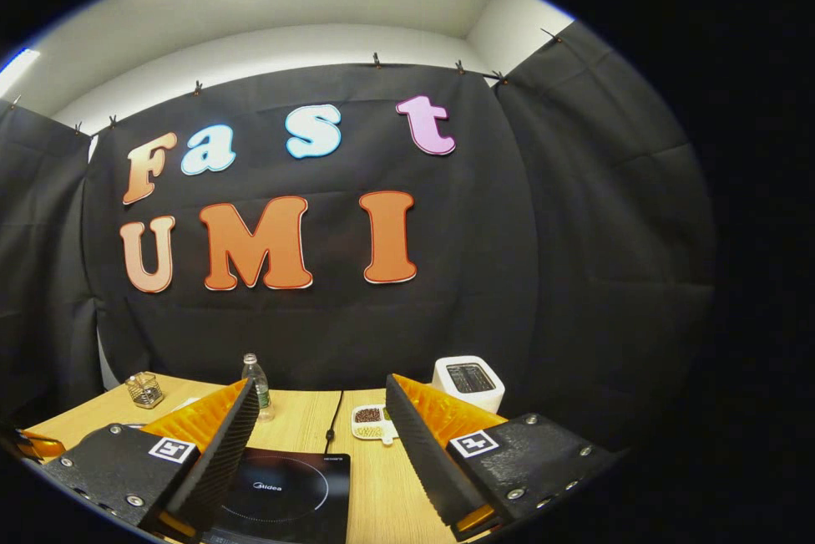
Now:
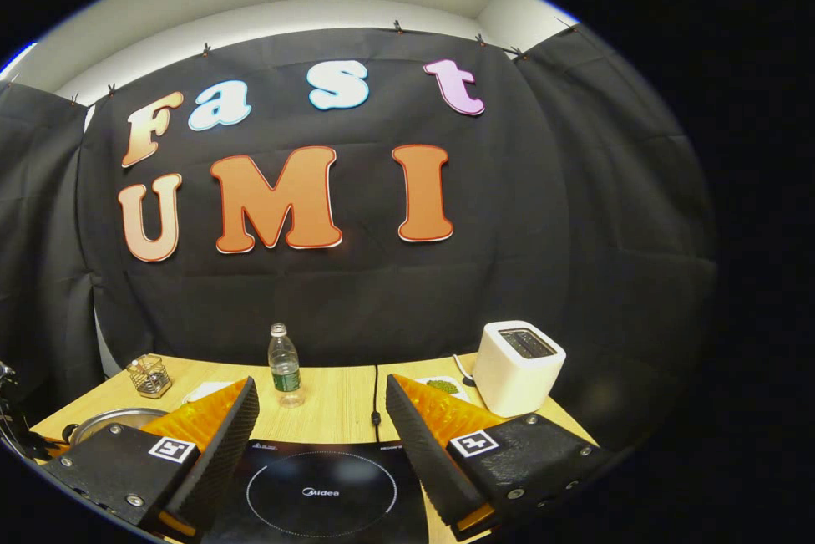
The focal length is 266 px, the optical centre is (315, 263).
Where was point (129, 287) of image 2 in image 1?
[129, 312]
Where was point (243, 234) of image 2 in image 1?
[227, 274]
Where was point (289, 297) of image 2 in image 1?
[267, 329]
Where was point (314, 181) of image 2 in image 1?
[288, 229]
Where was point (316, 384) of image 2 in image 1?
[284, 404]
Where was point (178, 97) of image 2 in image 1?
[172, 138]
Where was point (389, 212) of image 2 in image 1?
[356, 256]
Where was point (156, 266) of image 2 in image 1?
[153, 296]
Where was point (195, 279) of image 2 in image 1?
[187, 310]
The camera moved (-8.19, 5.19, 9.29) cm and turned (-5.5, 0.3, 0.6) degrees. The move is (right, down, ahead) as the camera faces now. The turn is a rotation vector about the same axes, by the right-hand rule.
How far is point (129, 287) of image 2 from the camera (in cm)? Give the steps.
Same point in image 1: (129, 312)
Lens distortion: too large to triangulate
Depth: about 81.3 cm
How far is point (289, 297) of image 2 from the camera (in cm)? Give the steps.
Same point in image 1: (267, 329)
Lens distortion: too large to triangulate
Depth: about 73.0 cm
